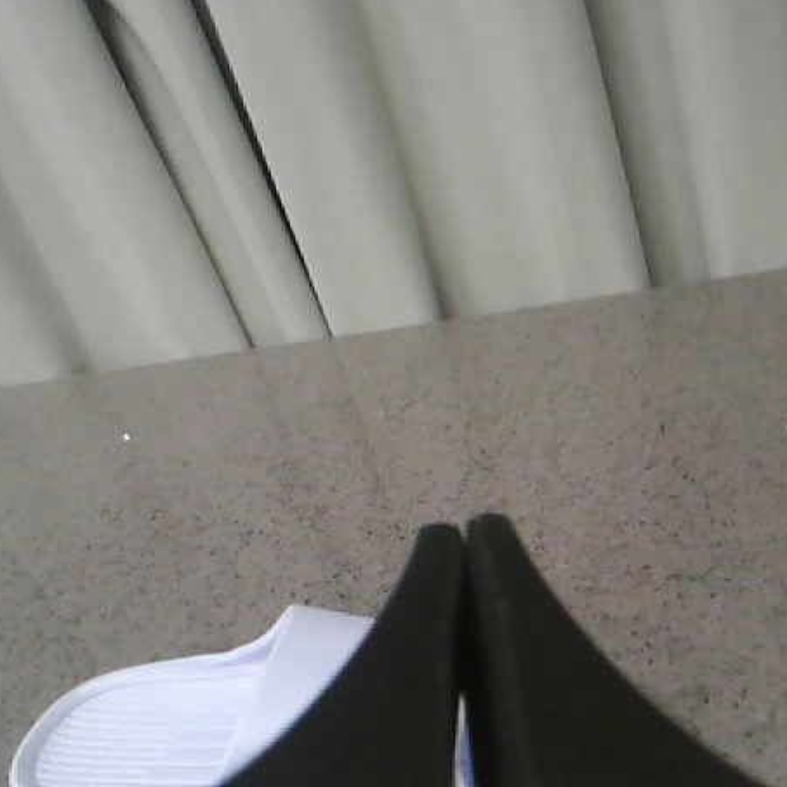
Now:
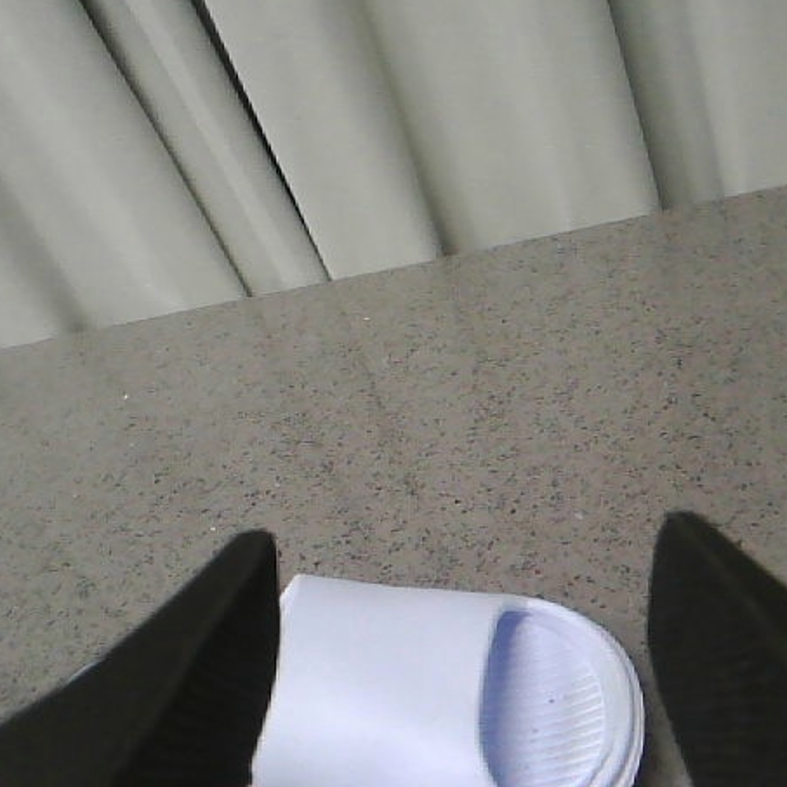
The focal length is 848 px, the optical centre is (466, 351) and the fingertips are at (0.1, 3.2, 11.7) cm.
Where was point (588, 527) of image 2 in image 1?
[569, 576]
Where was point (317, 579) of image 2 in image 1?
[309, 609]
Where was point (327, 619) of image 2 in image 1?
[318, 645]
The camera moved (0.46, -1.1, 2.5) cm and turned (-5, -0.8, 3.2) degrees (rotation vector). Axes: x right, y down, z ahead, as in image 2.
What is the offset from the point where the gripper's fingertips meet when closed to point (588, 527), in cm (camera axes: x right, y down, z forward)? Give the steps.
In image 1: (569, 576)
Lens distortion: small
With the camera's turn undone = (569, 576) rotated by (5, 0.8, -3.2) degrees = (589, 492)
Parallax in y = 492 − 527 = -35 px
Pixels from centre = 492 − 351 = 141 px
Depth = (focal length × move down − pixels from centre × move ahead) ÷ parallax = (848 × (-1.1) − 141 × 2.5) ÷ (-35) = (-932.8 − 352.5) ÷ (-35) = -1285.3 ÷ (-35) = 36.7 cm
Right of the camera = (x − centre x) × depth ÷ focal length = (588 − 466) × 36.7 ÷ 848 = 5.3 cm
Down from the camera = (y − centre y) × depth ÷ focal length = (527 − 351) × 36.7 ÷ 848 = 7.6 cm
From the fingertips = (right, down, depth) − fingertips = (5.3, 7.6, 36.7) − (0.1, 3.2, 11.7) = (5.2, 4.4, 25.0) cm
Is that point where the fingertips would close? no
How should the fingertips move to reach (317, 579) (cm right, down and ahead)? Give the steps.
In image 1: (309, 609)
Lens distortion: small
With the camera's turn undone = (309, 609) rotated by (5, 0.8, -3.2) degrees = (337, 537)
Parallax in y = 537 − 579 = -42 px
Pixels from centre = 537 − 351 = 186 px
Depth = (focal length × move down − pixels from centre × move ahead) ÷ parallax = (848 × (-1.1) − 186 × 2.5) ÷ (-42) = (-932.8 − 465) ÷ (-42) = -1397.8 ÷ (-42) = 33.3 cm
Right of the camera = (x − centre x) × depth ÷ focal length = (317 − 466) × 33.3 ÷ 848 = -5.9 cm
Down from the camera = (y − centre y) × depth ÷ focal length = (579 − 351) × 33.3 ÷ 848 = 9.0 cm
From the fingertips = (right, down, depth) − fingertips = (-5.9, 9.0, 33.3) − (0.1, 3.2, 11.7) = (-6.0, 5.8, 21.6) cm
Is that point where the fingertips would close? no
